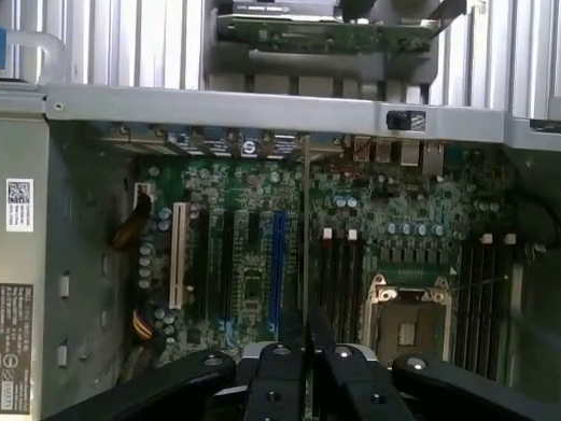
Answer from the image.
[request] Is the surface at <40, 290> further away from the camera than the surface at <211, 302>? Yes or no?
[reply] no
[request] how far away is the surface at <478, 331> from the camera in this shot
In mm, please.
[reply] 378
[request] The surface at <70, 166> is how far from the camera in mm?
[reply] 226
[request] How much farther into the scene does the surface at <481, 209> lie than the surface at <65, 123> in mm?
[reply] 152
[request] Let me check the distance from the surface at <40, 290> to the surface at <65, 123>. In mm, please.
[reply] 85
